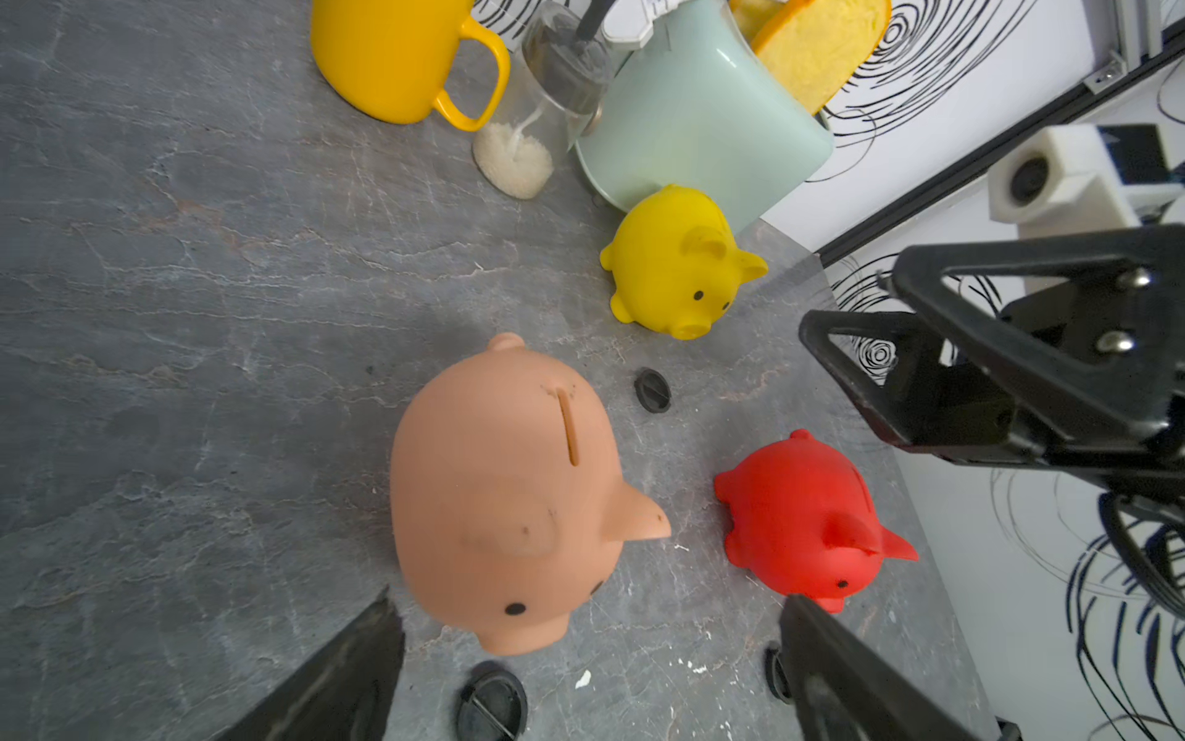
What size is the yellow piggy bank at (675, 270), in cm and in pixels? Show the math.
Physical size ≈ 11.0 cm
Opposite edges: (624, 219), (721, 316)
Apparent size = sqrt((721 - 624)^2 + (316 - 219)^2) = 137 px
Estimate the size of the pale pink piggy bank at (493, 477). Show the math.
Physical size ≈ 10.2 cm
Opposite edges: (430, 382), (578, 606)
Apparent size = sqrt((578 - 430)^2 + (606 - 382)^2) = 268 px
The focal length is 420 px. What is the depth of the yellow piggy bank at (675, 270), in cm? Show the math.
Depth = focal length * physical size / apparent size = 420 * 11.0 / 137 = 33.7 cm
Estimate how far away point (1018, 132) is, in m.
0.617
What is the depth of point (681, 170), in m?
0.374
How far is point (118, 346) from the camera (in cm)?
17.3
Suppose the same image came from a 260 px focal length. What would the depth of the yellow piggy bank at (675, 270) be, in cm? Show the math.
Depth = focal length * physical size / apparent size = 260 * 11.0 / 137 = 20.9 cm
